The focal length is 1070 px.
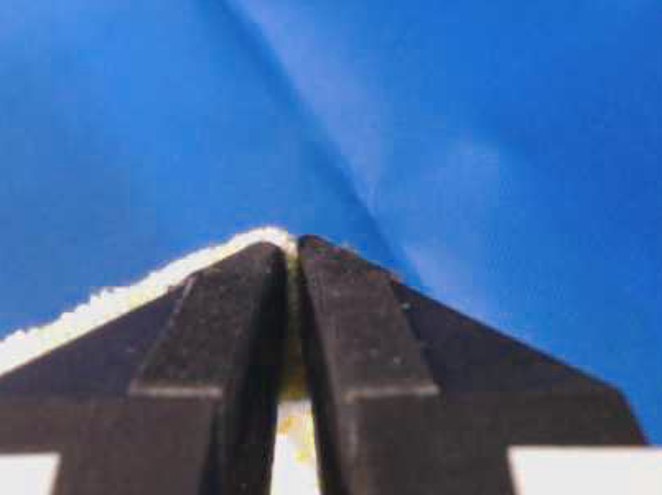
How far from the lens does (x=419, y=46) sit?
33.9 centimetres

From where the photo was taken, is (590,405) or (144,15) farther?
(144,15)

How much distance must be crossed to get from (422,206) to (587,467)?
23.9 cm

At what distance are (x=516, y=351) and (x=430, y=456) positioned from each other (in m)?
0.023

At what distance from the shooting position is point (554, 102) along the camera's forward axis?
332mm

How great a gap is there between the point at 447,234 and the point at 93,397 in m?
0.231

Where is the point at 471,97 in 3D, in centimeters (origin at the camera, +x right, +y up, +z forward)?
(4.4, 4.7, 33.2)

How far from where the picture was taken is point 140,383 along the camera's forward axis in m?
0.092

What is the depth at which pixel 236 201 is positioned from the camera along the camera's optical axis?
12.36 inches

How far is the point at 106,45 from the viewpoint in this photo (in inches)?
13.39

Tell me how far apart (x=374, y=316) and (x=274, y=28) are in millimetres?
239

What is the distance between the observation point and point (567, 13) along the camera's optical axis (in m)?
0.342

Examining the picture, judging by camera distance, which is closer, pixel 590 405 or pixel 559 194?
pixel 590 405

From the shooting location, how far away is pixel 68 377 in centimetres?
9.2

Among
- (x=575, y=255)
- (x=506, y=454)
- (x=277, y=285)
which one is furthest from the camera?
(x=575, y=255)

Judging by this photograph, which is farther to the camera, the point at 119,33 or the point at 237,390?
the point at 119,33

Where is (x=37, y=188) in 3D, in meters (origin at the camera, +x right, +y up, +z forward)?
(-0.088, 0.018, 0.318)

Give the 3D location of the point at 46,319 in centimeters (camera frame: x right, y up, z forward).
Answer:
(-7.9, -2.0, 29.7)

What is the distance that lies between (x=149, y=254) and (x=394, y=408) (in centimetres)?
22.6

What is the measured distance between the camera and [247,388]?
0.343 feet

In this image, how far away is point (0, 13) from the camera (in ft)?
1.138

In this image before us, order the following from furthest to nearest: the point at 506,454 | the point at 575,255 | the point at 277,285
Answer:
the point at 575,255 → the point at 277,285 → the point at 506,454

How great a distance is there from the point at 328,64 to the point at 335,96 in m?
0.012
